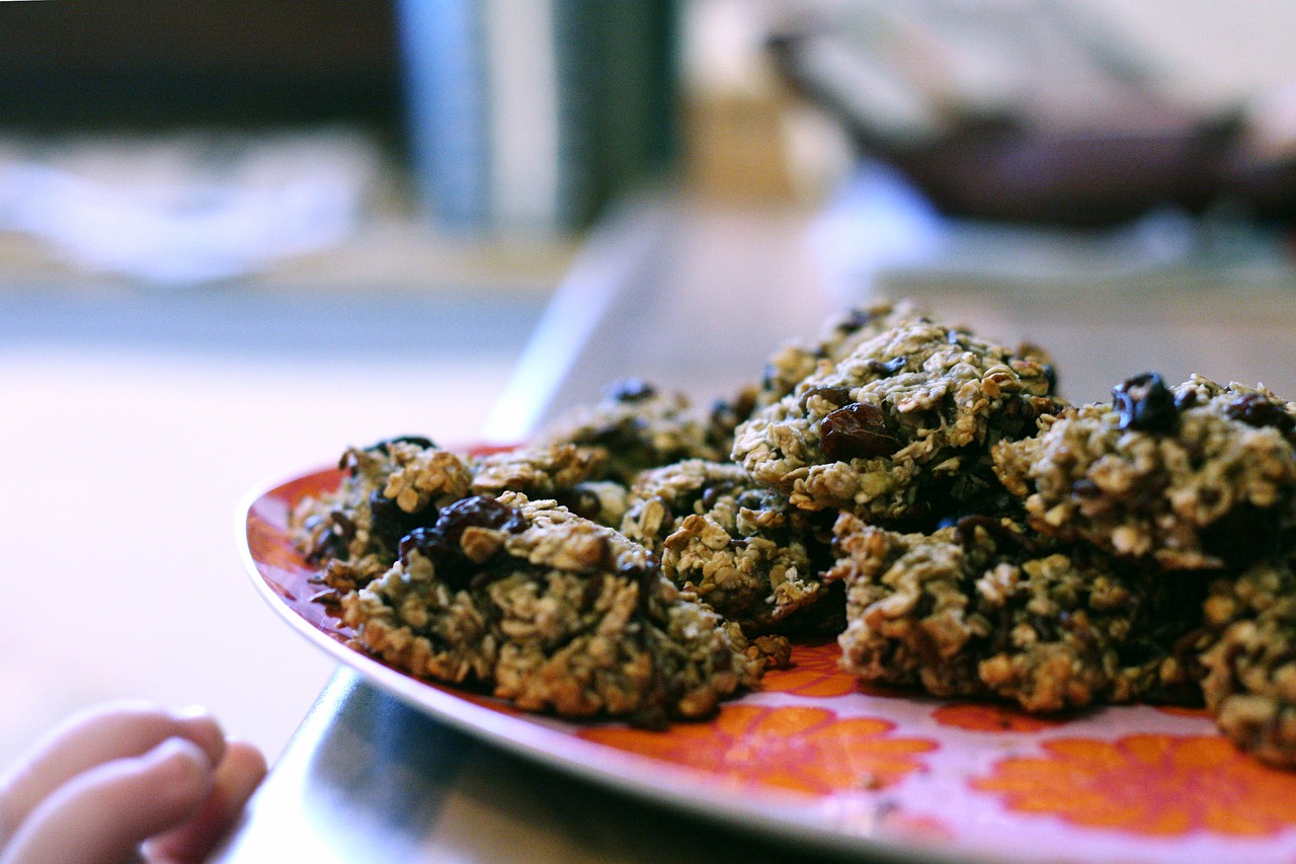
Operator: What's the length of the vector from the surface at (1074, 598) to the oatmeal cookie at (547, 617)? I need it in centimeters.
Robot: 7.8 cm
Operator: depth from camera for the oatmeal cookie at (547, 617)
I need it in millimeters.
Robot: 269 mm
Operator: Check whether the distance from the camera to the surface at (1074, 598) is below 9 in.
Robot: no
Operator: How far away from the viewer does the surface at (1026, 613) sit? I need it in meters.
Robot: 0.274 m
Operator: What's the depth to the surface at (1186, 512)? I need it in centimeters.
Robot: 25.7 cm
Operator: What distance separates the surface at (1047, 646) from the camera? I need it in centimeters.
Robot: 27.1 cm
